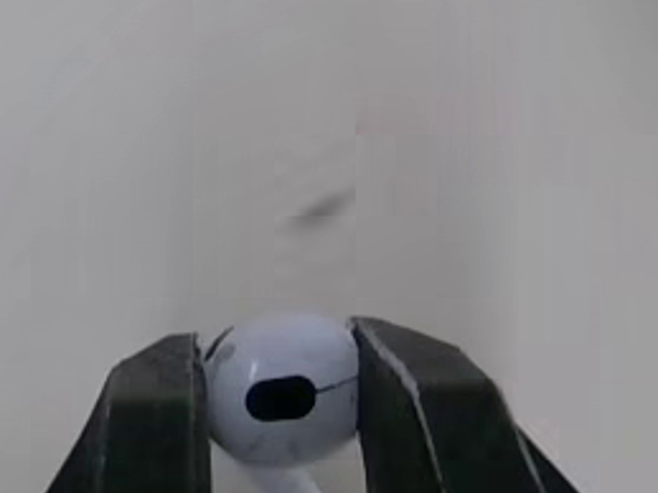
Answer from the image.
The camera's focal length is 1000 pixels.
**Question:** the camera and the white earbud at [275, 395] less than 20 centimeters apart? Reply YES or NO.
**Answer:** YES

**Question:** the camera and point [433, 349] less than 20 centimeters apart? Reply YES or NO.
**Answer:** YES

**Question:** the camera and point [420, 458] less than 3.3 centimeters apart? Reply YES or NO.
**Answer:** NO

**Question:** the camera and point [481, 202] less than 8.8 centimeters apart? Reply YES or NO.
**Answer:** NO

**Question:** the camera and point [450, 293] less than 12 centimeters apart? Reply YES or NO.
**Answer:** NO

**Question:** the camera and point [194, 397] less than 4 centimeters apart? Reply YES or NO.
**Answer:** NO

